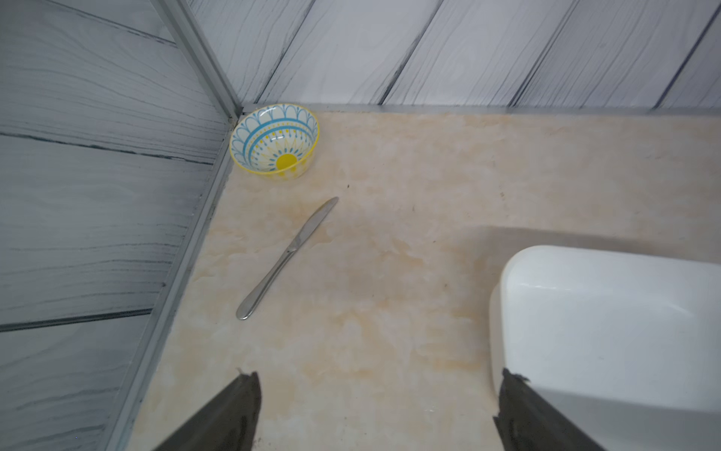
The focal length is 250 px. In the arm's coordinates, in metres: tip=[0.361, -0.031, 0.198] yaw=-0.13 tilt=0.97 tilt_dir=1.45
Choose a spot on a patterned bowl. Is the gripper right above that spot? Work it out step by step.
Patterned bowl: pixel (275, 140)
Going straight down, the gripper lands at: (370, 384)
Error right in the picture ~ -0.148 m
Error up in the picture ~ 0.314 m
Picture right, in the arm's axes = (cos(yaw), sin(yaw)) = (cos(-0.13), sin(-0.13)) = (0.992, -0.130)
Picture up, in the arm's axes = (-sin(yaw), cos(yaw)) = (0.130, 0.992)
Move = error right * picture right + error up * picture up = -0.148 * (0.992, -0.130) + 0.314 * (0.130, 0.992) = (-0.106, 0.331) m
Goal = tip + move = (0.361, -0.031) + (-0.106, 0.331) = (0.255, 0.300) m
Distance to move = sqrt((-0.106)**2 + 0.331**2) = 0.348 m
Lined up (within 0.02 m)? 0.348 >= 0.02, so no
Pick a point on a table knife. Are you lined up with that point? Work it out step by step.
Table knife: pixel (287, 258)
Going straight down, the gripper lands at: (370, 384)
Error right in the picture ~ -0.101 m
Error up in the picture ~ 0.128 m
Picture right, in the arm's axes = (cos(yaw), sin(yaw)) = (cos(-0.13), sin(-0.13)) = (0.992, -0.130)
Picture up, in the arm's axes = (-sin(yaw), cos(yaw)) = (0.130, 0.992)
Move = error right * picture right + error up * picture up = -0.101 * (0.992, -0.130) + 0.128 * (0.130, 0.992) = (-0.084, 0.140) m
Goal = tip + move = (0.361, -0.031) + (-0.084, 0.140) = (0.277, 0.109) m
Distance to move = sqrt((-0.084)**2 + 0.140**2) = 0.163 m
Lined up (within 0.02 m)? 0.163 >= 0.02, so no
